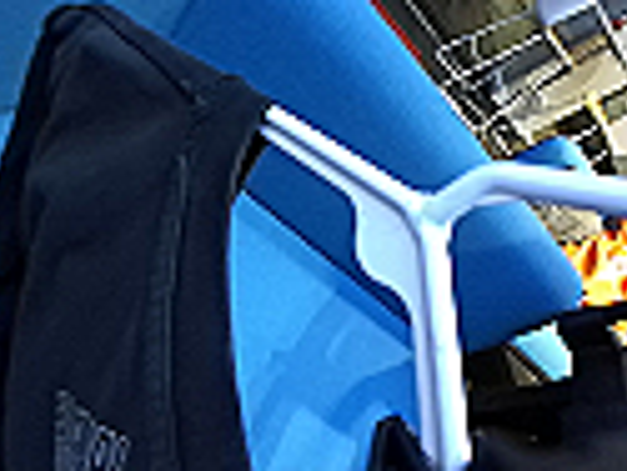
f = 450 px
Question: Depth estimate for pixel (373,368), please.
1. 82.3 cm 2. 120.7 cm 3. 56.1 cm 4. 177.0 cm
Answer: 1

Question: distance from camera to pixel (283,172)?
1. 104.5 cm 2. 52.5 cm 3. 37.2 cm 4. 74.1 cm
Answer: 4

Question: Can you tell how far pixel (333,253) is from the camera?
1. 178.6 cm 2. 84.2 cm 3. 39.7 cm 4. 18.7 cm
Answer: 2

